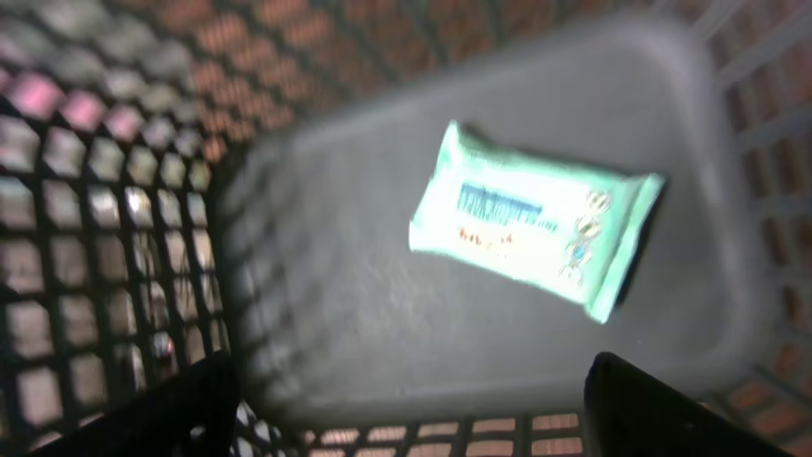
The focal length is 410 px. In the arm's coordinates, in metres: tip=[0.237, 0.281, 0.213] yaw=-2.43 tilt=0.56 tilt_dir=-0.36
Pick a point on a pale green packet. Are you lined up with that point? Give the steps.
Pale green packet: pixel (537, 217)
Going straight down, the gripper lands at: (489, 287)
Gap right in the picture ~ 0.031 m
Gap up in the picture ~ 0.047 m
Picture right, in the arm's axes = (cos(yaw), sin(yaw)) = (cos(-2.43), sin(-2.43)) = (-0.757, -0.653)
Picture up, in the arm's axes = (-sin(yaw), cos(yaw)) = (0.653, -0.757)
Move = gap right * picture right + gap up * picture up = 0.031 * (-0.757, -0.653) + 0.047 * (0.653, -0.757) = (0.007, -0.056) m
Target = tip + move = (0.237, 0.281) + (0.007, -0.056) = (0.244, 0.225) m
Distance to move = sqrt(0.007**2 + (-0.056)**2) = 0.056 m
Lined up (within 0.02 m)? 0.056 >= 0.02, so no
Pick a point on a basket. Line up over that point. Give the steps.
Basket: pixel (108, 156)
Going straight down, the gripper lands at: (489, 287)
Gap right in the picture ~ -0.209 m
Gap up in the picture ~ 0.080 m
Picture right, in the arm's axes = (cos(yaw), sin(yaw)) = (cos(-2.43), sin(-2.43)) = (-0.757, -0.653)
Picture up, in the arm's axes = (-sin(yaw), cos(yaw)) = (0.653, -0.757)
Move = gap right * picture right + gap up * picture up = -0.209 * (-0.757, -0.653) + 0.080 * (0.653, -0.757) = (0.210, 0.076) m
Target = tip + move = (0.237, 0.281) + (0.210, 0.076) = (0.447, 0.357) m
Distance to move = sqrt(0.210**2 + 0.076**2) = 0.223 m
Lined up to begin with (within 0.02 m)? 0.223 >= 0.02, so no
